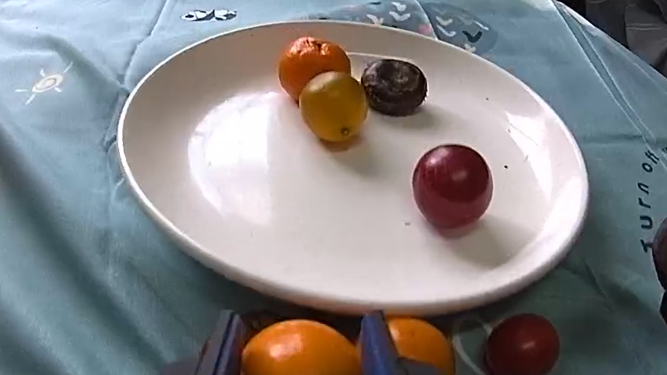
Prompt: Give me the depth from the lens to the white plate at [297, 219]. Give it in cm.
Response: 22.6 cm.

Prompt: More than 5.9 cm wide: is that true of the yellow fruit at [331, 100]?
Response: no

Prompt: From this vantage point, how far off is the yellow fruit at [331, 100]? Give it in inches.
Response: That's 9.9 in.

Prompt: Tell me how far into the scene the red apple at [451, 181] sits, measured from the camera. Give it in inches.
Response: I'd estimate 8.1 in.

